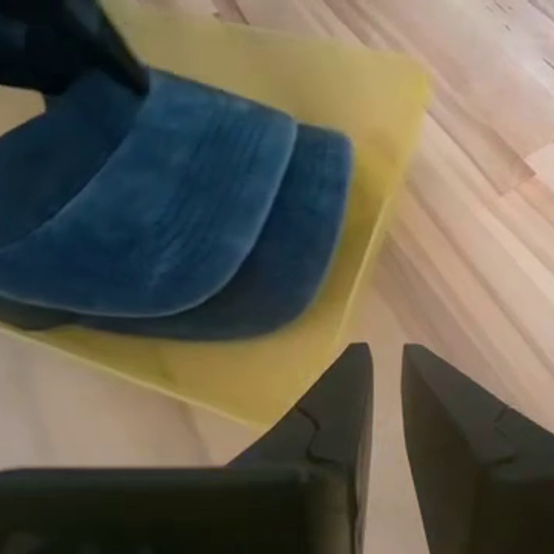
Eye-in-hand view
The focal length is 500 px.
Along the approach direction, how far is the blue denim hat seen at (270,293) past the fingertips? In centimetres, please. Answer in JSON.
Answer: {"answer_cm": 12.5}
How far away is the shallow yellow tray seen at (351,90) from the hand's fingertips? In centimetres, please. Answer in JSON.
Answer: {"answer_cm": 25.4}
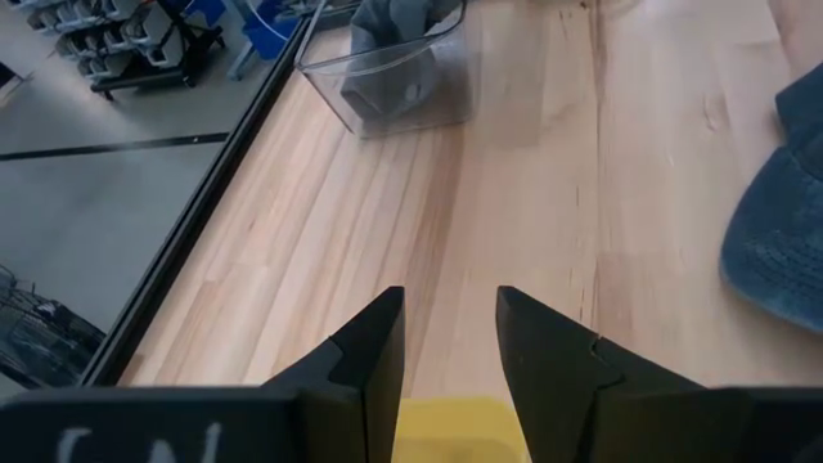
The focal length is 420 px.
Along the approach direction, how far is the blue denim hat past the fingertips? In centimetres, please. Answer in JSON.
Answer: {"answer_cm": 12.4}
